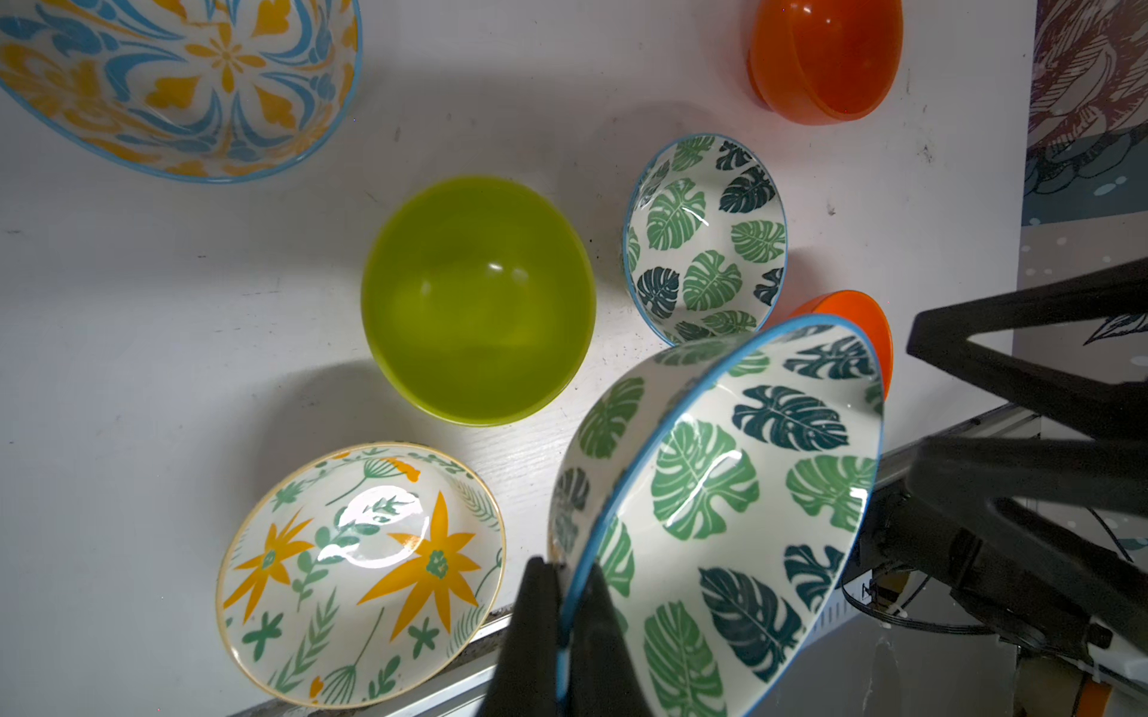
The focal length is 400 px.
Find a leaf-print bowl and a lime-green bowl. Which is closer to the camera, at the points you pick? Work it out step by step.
Leaf-print bowl: at (732, 497), depth: about 15.7 cm
Lime-green bowl: at (479, 298), depth: about 23.2 cm
Depths: 15.7 < 23.2
Closer to the camera: leaf-print bowl
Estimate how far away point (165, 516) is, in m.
0.199
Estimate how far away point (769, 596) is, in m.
0.148
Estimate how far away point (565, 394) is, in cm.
27.1
